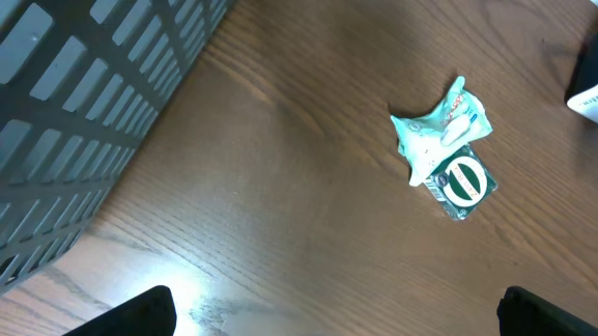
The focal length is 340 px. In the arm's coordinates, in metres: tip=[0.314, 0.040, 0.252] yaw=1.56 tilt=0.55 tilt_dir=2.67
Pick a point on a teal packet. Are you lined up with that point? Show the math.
Teal packet: pixel (461, 183)
Spot straight below the gripper: (266, 227)
Gap right in the image: about 0.211 m
Gap up in the image: about 0.049 m
Image right, in the arm's axes = (cos(yaw), sin(yaw)) = (cos(1.56), sin(1.56)) = (0.011, 1.000)
Image up, in the arm's axes = (-sin(yaw), cos(yaw)) = (-1.000, 0.011)
Move = gap right * image right + gap up * image up = 0.211 * (0.011, 1.000) + 0.049 * (-1.000, 0.011) = (-0.047, 0.212) m
Goal = tip + move = (0.314, 0.040) + (-0.047, 0.212) = (0.267, 0.252) m
Length of the move = sqrt((-0.047)^2 + 0.212^2) = 0.217 m
Lined up (within 0.02 m)? 0.217 >= 0.02, so no
